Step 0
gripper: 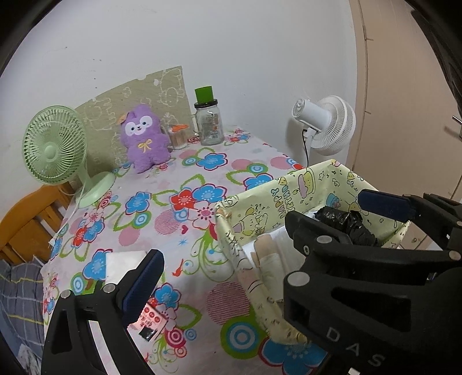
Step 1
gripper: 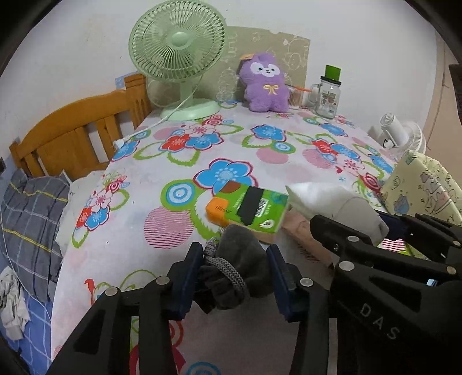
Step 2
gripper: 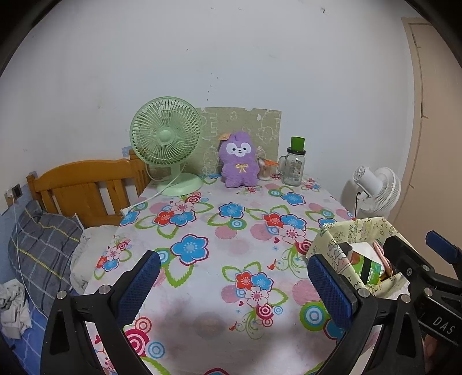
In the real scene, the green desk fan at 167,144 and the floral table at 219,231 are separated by 27.6 cm, point to point.
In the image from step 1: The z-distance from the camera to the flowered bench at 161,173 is 24.7 cm.
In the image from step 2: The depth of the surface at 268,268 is 32.5 cm.
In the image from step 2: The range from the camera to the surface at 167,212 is 49.2 cm.
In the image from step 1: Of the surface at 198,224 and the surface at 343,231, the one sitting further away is the surface at 198,224.
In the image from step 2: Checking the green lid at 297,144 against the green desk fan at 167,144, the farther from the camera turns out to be the green lid.
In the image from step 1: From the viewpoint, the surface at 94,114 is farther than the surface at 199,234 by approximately 25.9 cm.
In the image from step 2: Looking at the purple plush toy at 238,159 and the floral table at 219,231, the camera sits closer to the floral table.
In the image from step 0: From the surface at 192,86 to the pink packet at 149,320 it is 65.9 cm.
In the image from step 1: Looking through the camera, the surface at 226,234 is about 12.3 cm away.
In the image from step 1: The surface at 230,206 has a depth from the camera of 17.0 cm.
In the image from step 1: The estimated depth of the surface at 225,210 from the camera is 16.7 cm.
